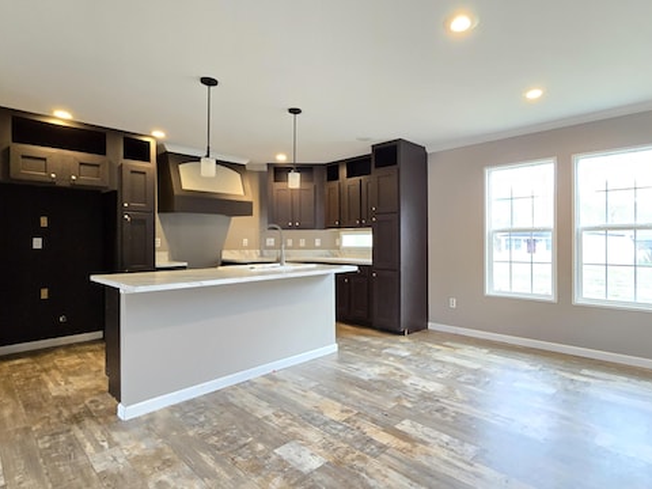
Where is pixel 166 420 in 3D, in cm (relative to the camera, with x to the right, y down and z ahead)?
(-104, 117, 270)

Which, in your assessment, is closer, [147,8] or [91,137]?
[147,8]

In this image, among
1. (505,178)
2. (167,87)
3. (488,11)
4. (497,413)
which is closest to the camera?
(488,11)

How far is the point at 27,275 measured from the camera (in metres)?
4.53

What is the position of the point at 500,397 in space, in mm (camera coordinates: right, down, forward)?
(1318, 1150, 2777)

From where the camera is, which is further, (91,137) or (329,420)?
(91,137)

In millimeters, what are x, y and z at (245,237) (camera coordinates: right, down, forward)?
(-1248, -118, 6295)

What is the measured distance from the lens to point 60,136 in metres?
4.53

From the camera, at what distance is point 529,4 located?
6.31ft

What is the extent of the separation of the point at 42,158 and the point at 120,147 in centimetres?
71

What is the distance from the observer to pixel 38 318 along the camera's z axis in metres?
4.59

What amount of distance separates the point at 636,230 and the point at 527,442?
2483 mm

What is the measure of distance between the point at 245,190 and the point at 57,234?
230cm

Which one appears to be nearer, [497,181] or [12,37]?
[12,37]

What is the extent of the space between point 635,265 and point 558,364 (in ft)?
3.92

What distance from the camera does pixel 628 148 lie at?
3346mm

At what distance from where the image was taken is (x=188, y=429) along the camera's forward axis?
2.54 meters

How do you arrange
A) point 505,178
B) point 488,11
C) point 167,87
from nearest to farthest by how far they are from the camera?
point 488,11, point 167,87, point 505,178

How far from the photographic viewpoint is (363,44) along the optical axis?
2.41m

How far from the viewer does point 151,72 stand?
9.73ft

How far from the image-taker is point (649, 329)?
10.6ft

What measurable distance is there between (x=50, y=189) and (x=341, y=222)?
3478mm

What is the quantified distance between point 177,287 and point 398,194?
2903 millimetres
